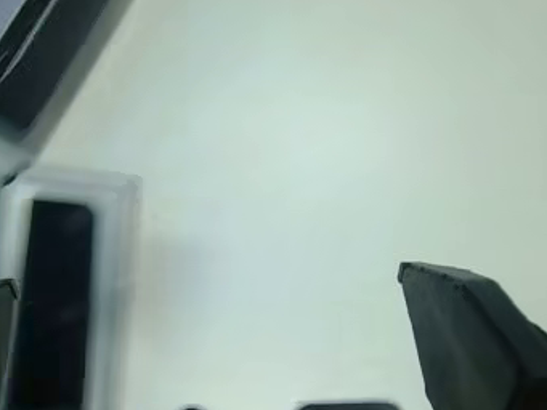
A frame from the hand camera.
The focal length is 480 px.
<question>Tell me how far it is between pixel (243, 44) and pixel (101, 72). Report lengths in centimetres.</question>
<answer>7.1 centimetres</answer>
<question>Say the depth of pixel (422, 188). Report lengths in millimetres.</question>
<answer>276 millimetres</answer>
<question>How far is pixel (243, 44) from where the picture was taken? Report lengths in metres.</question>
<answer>0.253 metres</answer>
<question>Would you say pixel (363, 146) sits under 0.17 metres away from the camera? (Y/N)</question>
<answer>N</answer>
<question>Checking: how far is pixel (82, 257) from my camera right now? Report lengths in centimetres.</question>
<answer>18.3 centimetres</answer>
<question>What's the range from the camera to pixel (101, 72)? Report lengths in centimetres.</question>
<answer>22.4 centimetres</answer>
